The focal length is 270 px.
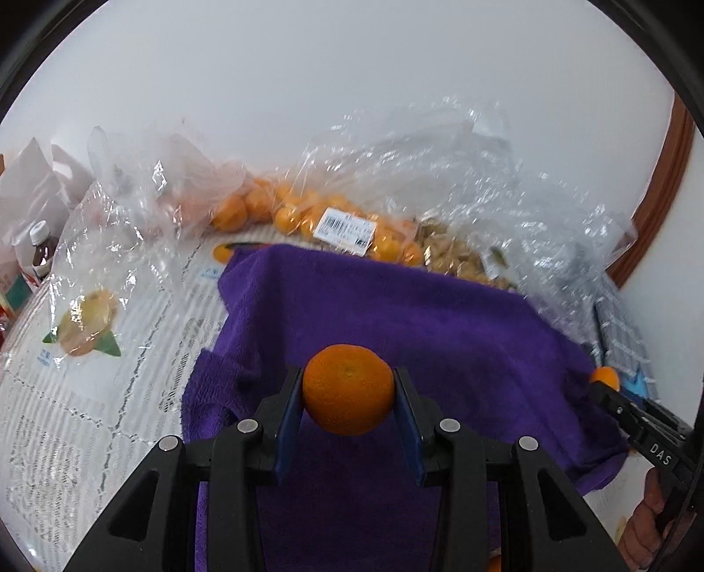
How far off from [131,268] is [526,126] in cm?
49.9

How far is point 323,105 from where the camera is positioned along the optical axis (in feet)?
0.85

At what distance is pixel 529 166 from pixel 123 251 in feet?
1.69

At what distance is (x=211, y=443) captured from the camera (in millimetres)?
70

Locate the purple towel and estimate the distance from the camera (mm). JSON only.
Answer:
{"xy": [396, 317], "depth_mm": 224}

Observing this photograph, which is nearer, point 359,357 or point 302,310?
point 359,357

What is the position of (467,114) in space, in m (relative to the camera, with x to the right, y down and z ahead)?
(0.110, -0.174, 0.183)

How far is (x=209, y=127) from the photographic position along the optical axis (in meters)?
0.26

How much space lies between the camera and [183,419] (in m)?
0.10

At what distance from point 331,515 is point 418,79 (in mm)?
411

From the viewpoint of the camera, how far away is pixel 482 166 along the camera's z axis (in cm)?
27.9

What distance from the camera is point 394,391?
10.6cm

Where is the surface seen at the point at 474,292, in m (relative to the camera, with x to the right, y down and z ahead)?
(0.120, -0.012, 0.237)

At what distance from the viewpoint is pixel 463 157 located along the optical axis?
0.28 meters

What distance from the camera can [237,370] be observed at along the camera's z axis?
0.11m

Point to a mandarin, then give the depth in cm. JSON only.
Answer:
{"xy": [347, 387], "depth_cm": 9.9}

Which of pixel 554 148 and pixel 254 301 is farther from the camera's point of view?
pixel 554 148

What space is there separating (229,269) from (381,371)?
6.73 inches
